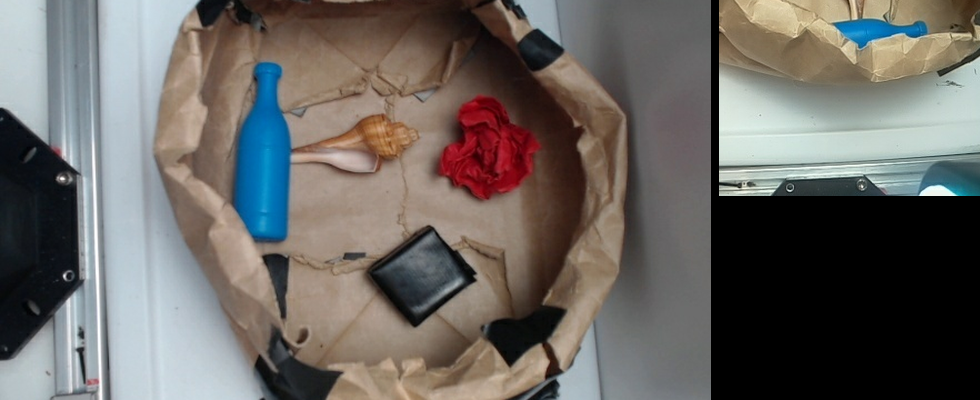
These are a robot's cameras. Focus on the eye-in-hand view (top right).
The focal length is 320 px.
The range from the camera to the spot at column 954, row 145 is 0.325 m.
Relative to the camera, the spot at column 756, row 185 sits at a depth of 0.298 m.
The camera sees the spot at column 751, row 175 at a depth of 0.294 m.
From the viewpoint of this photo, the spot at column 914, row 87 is 0.320 m away.
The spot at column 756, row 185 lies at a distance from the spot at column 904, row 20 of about 0.206 m.
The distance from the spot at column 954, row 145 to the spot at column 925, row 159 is 0.031 m.
